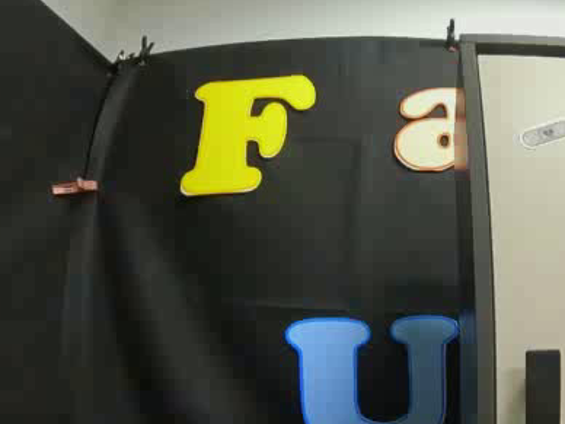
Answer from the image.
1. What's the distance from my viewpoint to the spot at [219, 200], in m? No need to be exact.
0.98
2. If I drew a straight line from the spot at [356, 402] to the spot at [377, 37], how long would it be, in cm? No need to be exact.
94
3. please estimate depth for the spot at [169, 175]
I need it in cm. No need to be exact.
102
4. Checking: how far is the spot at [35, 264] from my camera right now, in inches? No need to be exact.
33
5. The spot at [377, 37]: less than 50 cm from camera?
no
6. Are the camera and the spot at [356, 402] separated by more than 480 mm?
yes
